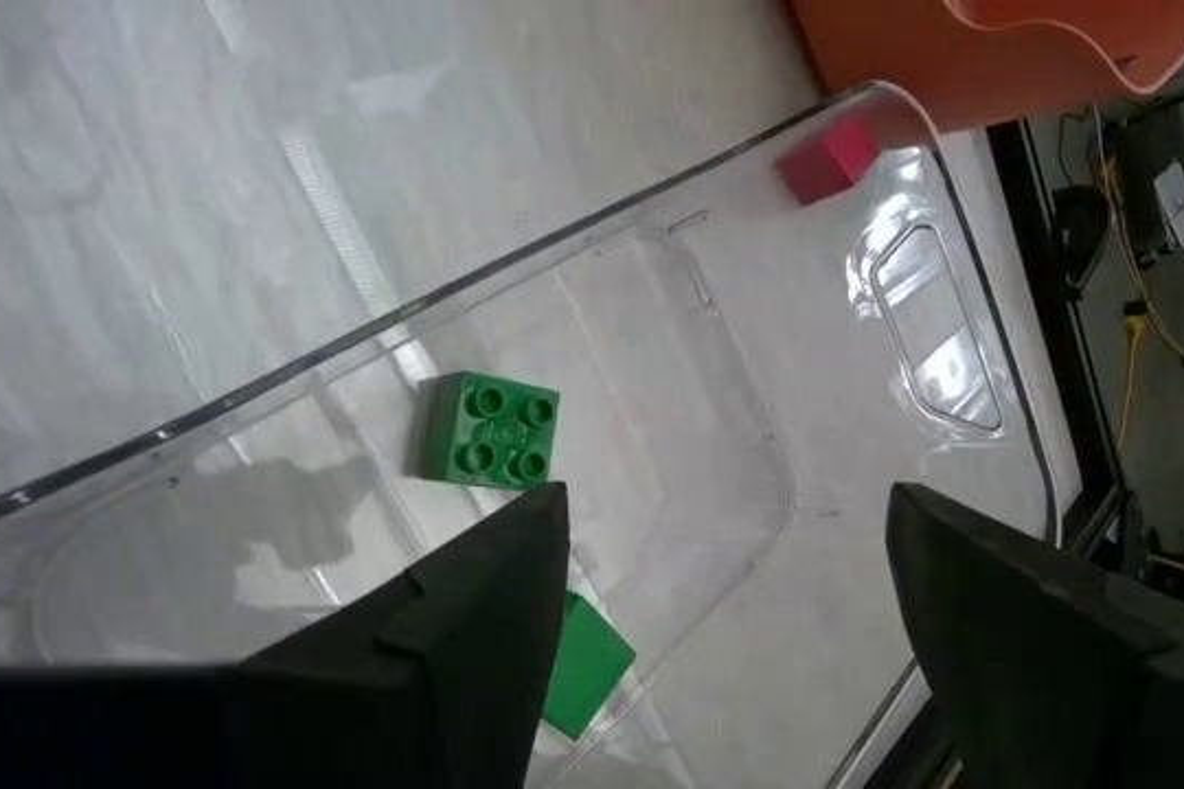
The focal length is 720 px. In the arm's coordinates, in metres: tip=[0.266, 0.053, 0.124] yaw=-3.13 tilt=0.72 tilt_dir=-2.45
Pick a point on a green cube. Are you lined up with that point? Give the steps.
Green cube: at (487, 448)
Spot straight below the gripper: (472, 481)
Offset right in the picture ≈ 0.004 m
Offset up in the picture ≈ 0.010 m
Picture right, in the arm's axes = (cos(yaw), sin(yaw)) = (cos(-3.13), sin(-3.13)) = (-1.000, -0.012)
Picture up, in the arm's axes = (-sin(yaw), cos(yaw)) = (0.012, -1.000)
Move = offset right × picture right + offset up × picture up = 0.004 × (-1.000, -0.012) + 0.010 × (0.012, -1.000) = (-0.004, -0.010) m
New position = tip + move = (0.266, 0.053) + (-0.004, -0.010) = (0.262, 0.043) m
Distance to move = √((-0.004)² + (-0.010)²) = 0.011 m
Lined up (within 0.02 m)? 0.011 < 0.02, so yes
